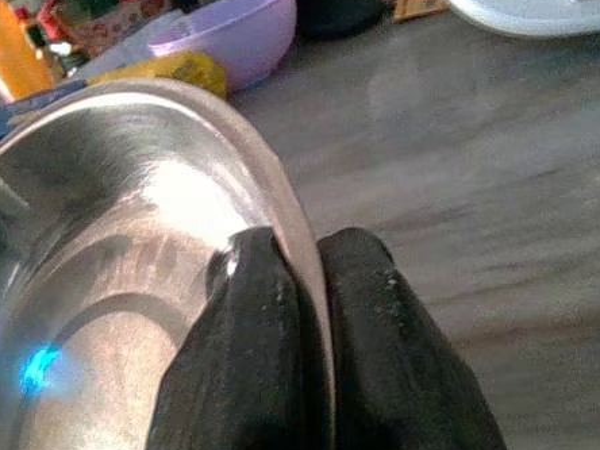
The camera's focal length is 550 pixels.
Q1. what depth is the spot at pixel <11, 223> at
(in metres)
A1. 0.165 m

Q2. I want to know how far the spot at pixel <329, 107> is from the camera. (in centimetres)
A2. 39.3 cm

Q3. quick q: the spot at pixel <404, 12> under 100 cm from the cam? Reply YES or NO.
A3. YES

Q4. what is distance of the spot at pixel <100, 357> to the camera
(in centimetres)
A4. 14.7 cm

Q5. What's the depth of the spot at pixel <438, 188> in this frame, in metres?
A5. 0.254 m

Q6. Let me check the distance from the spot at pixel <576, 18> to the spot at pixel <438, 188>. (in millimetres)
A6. 125 mm

